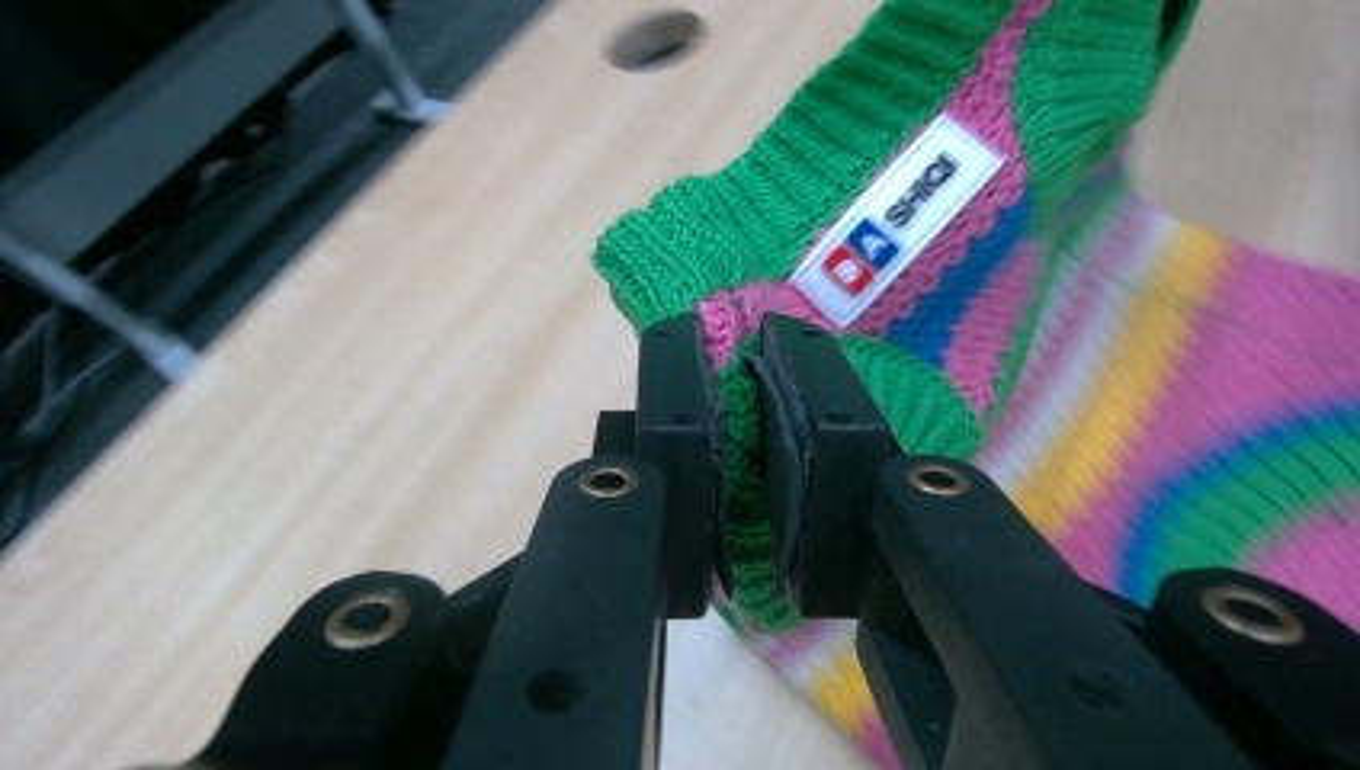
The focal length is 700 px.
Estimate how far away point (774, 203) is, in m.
0.12
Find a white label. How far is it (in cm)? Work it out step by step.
Location: (941, 168)
Edges: (867, 193), (923, 246)
Span in pixels = sqrt((923 - 867)^2 + (246 - 193)^2) = 77 px
Physical span: about 1.4 cm
Distance from the camera = focal length * physical span / span in pixels = 700 * 1.4 / 77 = 12.7 cm
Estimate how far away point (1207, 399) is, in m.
0.17
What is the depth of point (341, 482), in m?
0.24
